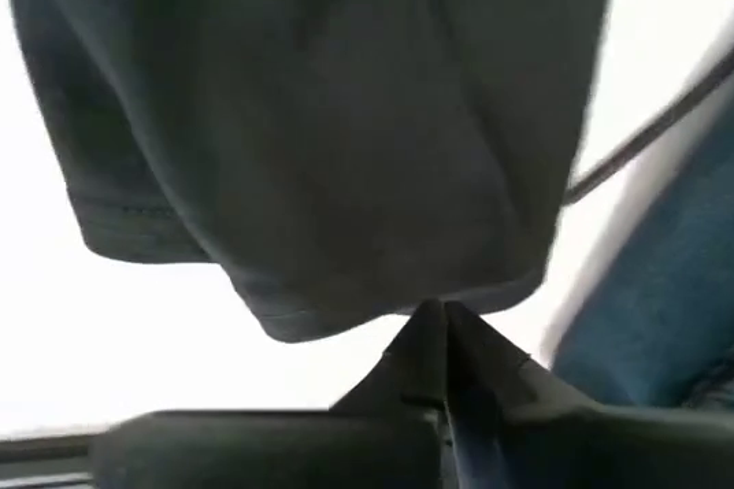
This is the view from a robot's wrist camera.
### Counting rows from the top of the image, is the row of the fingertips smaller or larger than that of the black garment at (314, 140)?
larger

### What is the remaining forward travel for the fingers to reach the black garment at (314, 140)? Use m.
0.028

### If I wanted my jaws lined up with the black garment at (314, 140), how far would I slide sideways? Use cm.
3.2 to the left

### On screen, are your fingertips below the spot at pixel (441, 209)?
yes

